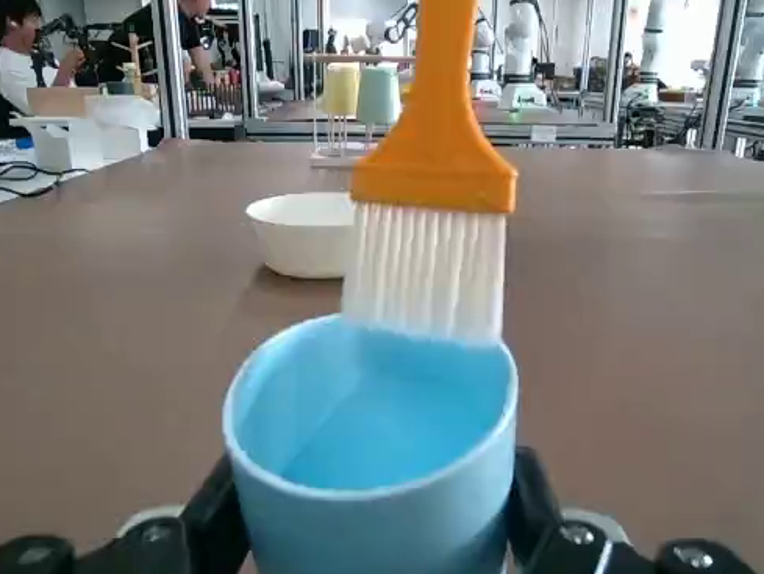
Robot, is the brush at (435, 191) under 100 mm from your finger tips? Yep.
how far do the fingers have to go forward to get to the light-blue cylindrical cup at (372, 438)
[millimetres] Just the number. 12
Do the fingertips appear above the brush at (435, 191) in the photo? Nope.
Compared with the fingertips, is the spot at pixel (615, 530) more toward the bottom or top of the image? Bottom.
